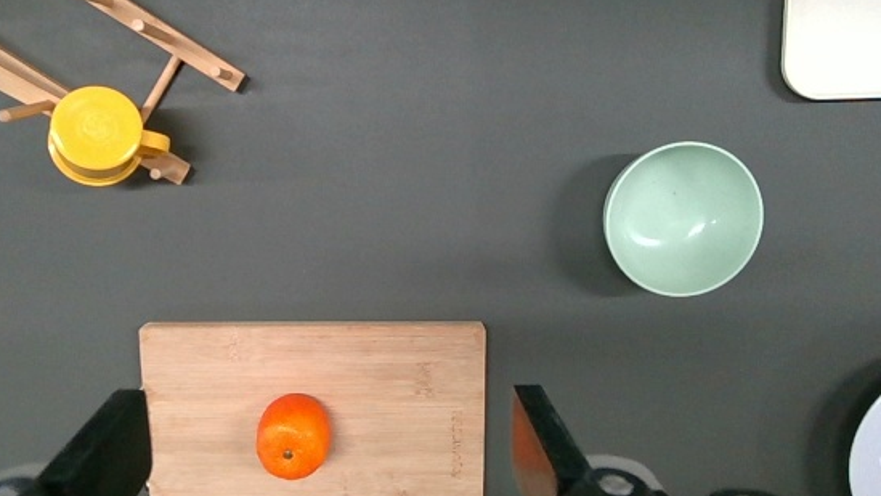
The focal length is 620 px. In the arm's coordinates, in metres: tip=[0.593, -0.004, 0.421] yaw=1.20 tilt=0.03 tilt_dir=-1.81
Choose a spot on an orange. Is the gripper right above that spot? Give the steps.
Orange: at (294, 430)
Where the gripper would land: (377, 216)
Gap right in the picture ≈ -0.075 m
Gap up in the picture ≈ -0.183 m
Picture right, in the arm's axes = (cos(yaw), sin(yaw)) = (cos(1.20), sin(1.20)) = (0.362, 0.932)
Picture up, in the arm's axes = (-sin(yaw), cos(yaw)) = (-0.932, 0.362)
Move = gap right × picture right + gap up × picture up = -0.075 × (0.362, 0.932) + (-0.183) × (-0.932, 0.362) = (0.143, -0.136) m
New position = tip + move = (0.593, -0.004) + (0.143, -0.136) = (0.736, -0.140) m
Distance to move = √(0.143² + (-0.136)²) = 0.197 m
Lined up (within 0.02 m)? 0.197 ≥ 0.02, so no
